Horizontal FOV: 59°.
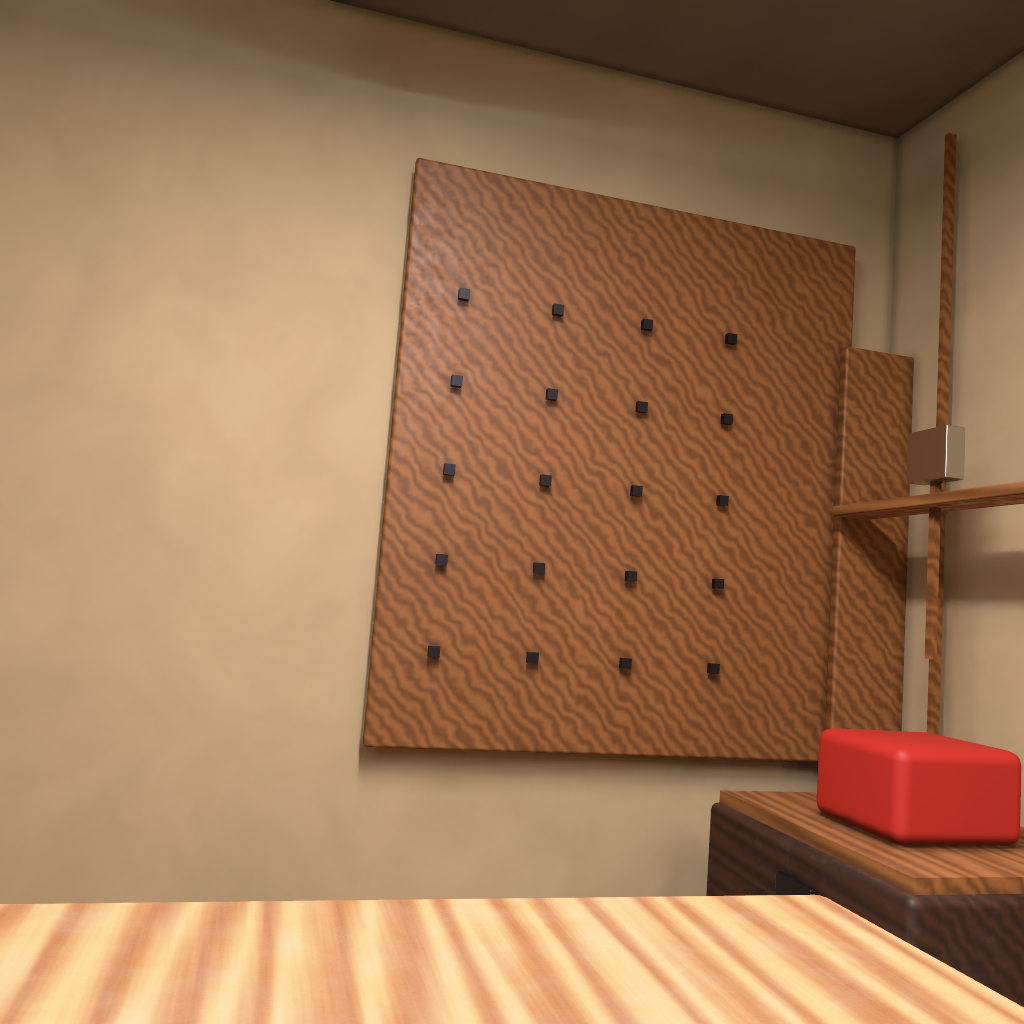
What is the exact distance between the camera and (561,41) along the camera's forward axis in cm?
272.2

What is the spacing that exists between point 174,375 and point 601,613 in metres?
1.349

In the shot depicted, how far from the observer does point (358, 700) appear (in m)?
2.488

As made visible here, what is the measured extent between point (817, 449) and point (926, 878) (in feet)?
4.939

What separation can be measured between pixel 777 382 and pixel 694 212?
0.606 metres

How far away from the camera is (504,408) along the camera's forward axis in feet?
8.463

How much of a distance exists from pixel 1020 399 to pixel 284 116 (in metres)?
2.195

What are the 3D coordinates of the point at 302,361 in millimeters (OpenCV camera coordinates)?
(-583, -419, 2516)

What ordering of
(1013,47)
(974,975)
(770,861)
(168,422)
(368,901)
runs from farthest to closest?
(1013,47) → (168,422) → (770,861) → (974,975) → (368,901)

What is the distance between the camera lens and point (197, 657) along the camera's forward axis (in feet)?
7.825

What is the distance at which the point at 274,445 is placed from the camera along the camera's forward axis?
2.479 metres

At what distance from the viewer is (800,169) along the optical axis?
3.001m

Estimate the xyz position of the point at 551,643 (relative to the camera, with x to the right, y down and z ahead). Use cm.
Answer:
(11.2, 37.3, 256.5)

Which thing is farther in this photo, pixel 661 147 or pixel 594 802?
pixel 661 147

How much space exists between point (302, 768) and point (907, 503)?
5.841 ft

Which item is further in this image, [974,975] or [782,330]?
[782,330]

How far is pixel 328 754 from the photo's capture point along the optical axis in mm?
2456

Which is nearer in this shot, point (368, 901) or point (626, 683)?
point (368, 901)

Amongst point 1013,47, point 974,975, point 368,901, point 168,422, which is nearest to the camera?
point 368,901

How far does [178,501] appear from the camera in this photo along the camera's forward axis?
2402 mm

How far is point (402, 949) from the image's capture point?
0.653m

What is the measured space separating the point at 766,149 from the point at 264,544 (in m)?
2.044

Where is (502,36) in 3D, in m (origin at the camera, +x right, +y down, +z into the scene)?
(-0.029, -1.430, 2.720)
